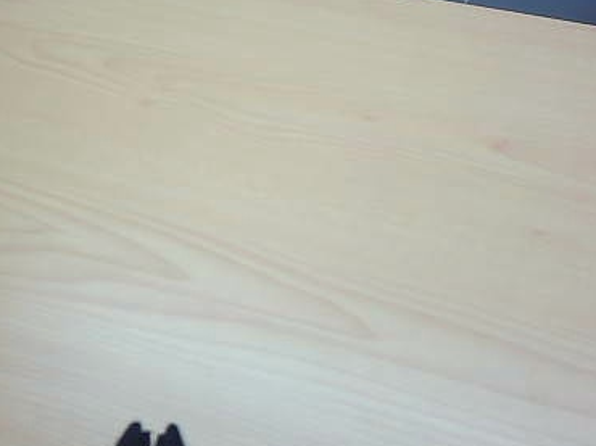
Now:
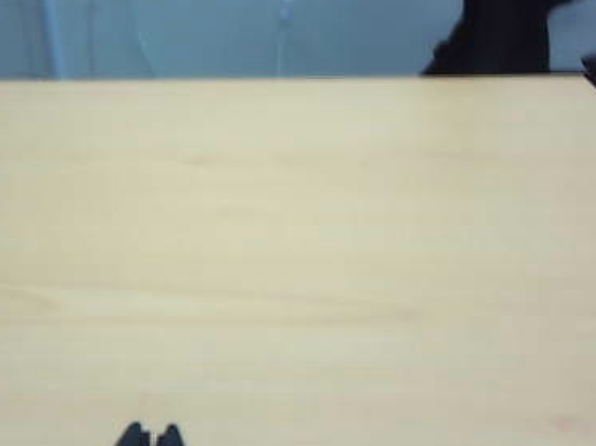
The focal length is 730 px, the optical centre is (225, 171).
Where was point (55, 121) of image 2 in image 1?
[335, 50]
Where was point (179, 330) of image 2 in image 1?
[498, 400]
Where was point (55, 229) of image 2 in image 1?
[354, 219]
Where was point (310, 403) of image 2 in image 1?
out of view
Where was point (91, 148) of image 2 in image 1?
[377, 101]
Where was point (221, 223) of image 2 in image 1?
[531, 250]
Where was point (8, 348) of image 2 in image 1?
[328, 378]
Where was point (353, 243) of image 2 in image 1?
out of view
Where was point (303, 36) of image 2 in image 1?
out of view
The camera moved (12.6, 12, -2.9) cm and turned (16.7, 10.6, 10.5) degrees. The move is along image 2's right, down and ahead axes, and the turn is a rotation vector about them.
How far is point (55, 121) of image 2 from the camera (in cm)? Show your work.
In image 1: (335, 50)
Lens distortion: small
Without the rotation = (335, 50) rotated by (-16.7, -10.6, -10.5) degrees = (195, 259)
Disparity in x = 195 − 55 = 140 px
Pixels from centre = 195 − 225 = -30 px
Depth = (focal length × move right − pixels from centre × move ahead) / disparity = (730 × 12.6 − (-30) × (-2.9)) / 140 = (9198 − 87) / 140 = 9111 / 140 = 65.1 cm
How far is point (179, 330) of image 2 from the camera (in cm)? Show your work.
In image 1: (498, 400)
Lens distortion: small
Without the rotation = (498, 400) rotated by (-16.7, -10.6, -10.5) degrees = (437, 592)
Disparity in y = 592 − 330 = 262 px
Pixels from centre = 592 − 171 = 421 px
Depth = (focal length × move down − pixels from centre × move ahead) / disparity = (730 × 12 − 421 × (-2.9)) / 262 = (8760 − (-1220.9)) / 262 = 9980.9 / 262 = 38.1 cm
